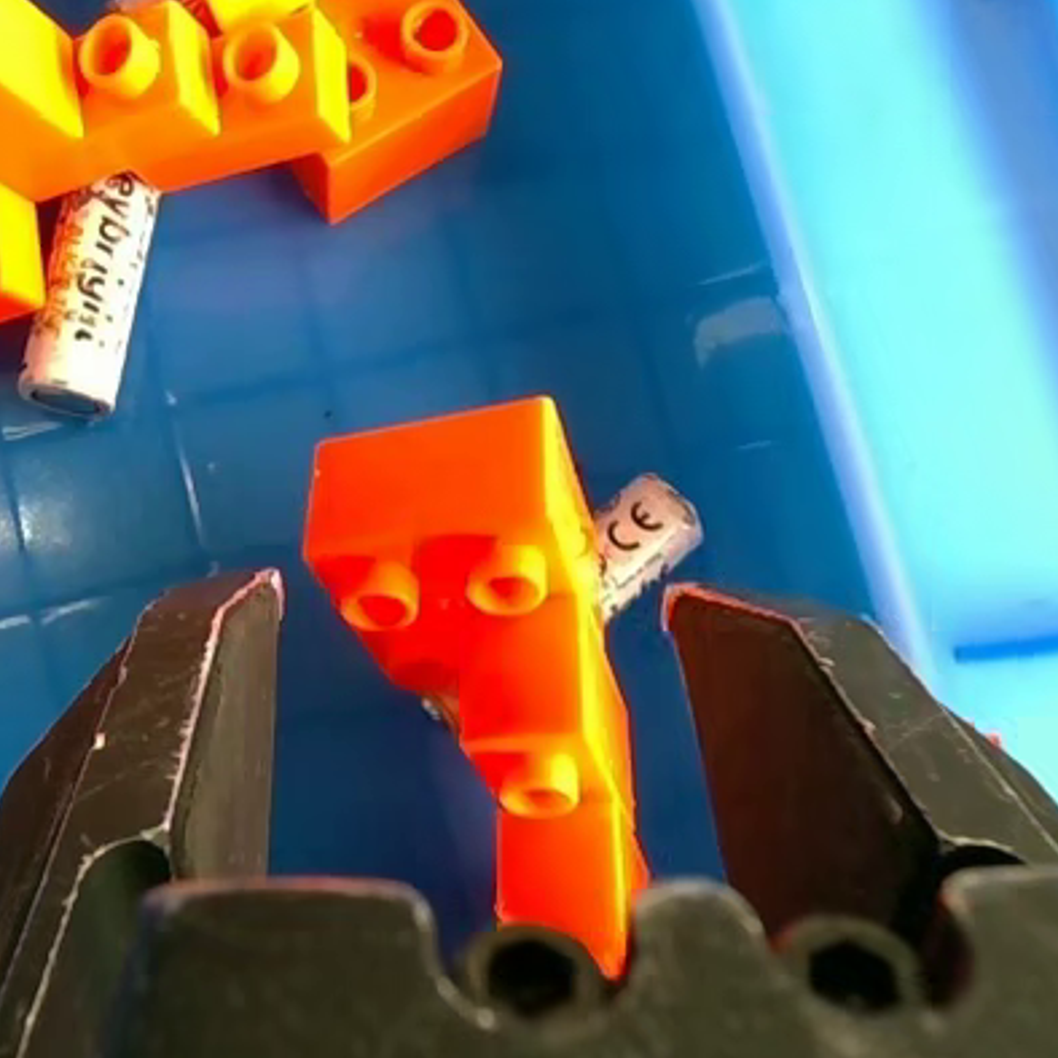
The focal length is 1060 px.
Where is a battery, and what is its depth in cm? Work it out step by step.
Pixel: (79, 339)
Edges: (47, 283), (134, 303)
Span in the image = sqrt((134 - 47)**2 + (303 - 283)**2) = 89 px
Real span ~ 1.2 cm
Depth = focal length * real span / span in the image = 1060 * 1.2 / 89 = 14.3 cm
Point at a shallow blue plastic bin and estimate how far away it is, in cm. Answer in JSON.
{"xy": [938, 280], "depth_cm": 17.1}
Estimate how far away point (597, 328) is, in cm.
16.7
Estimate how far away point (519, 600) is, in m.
0.119
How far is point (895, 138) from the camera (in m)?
0.175
